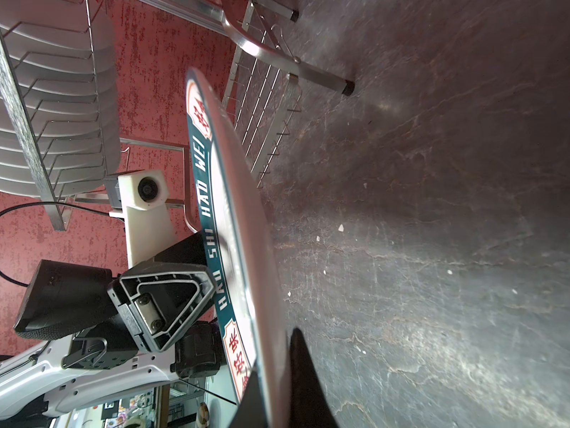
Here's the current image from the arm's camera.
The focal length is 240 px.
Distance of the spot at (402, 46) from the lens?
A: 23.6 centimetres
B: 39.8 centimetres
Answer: A
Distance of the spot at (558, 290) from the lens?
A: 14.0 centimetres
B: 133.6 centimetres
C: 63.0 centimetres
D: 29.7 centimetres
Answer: A
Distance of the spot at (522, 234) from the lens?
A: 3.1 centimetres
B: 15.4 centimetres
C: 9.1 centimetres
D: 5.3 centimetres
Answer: B
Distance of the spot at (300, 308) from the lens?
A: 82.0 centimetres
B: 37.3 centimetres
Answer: B
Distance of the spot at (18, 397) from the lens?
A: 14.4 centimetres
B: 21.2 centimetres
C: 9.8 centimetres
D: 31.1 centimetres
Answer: D
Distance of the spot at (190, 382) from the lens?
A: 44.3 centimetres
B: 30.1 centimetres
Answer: A
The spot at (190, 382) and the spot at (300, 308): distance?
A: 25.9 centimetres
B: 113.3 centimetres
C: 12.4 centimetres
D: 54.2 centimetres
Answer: A
